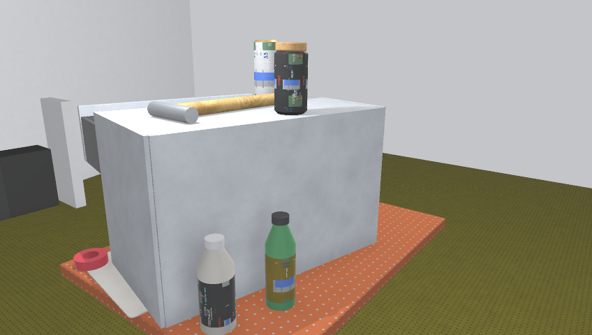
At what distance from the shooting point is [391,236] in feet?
3.317

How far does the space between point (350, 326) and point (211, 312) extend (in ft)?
5.423

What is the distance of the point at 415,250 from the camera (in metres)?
0.969

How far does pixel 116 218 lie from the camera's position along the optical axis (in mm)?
780

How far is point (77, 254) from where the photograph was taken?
864 millimetres

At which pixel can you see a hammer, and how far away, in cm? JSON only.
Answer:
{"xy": [206, 107], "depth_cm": 74.9}

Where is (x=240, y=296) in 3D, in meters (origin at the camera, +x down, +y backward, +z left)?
(0.231, -0.753, 0.100)

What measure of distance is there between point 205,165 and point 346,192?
0.333 m

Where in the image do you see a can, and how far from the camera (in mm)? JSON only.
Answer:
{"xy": [264, 66], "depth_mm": 897}

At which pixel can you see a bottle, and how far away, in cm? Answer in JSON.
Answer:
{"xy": [216, 287], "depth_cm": 63.5}

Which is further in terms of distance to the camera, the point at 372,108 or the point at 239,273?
the point at 372,108

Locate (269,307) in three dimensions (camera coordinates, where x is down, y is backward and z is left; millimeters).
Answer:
(243, -729, 47)

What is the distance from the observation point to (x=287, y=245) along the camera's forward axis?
694 mm

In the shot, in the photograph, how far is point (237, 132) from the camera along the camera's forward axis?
67.3cm

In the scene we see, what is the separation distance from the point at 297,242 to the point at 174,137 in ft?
1.088

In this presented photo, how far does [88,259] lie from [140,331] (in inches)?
56.47

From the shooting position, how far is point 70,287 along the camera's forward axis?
8.052 feet

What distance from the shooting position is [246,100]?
0.820 meters

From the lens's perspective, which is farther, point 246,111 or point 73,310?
point 73,310

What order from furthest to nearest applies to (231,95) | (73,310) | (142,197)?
1. (73,310)
2. (231,95)
3. (142,197)
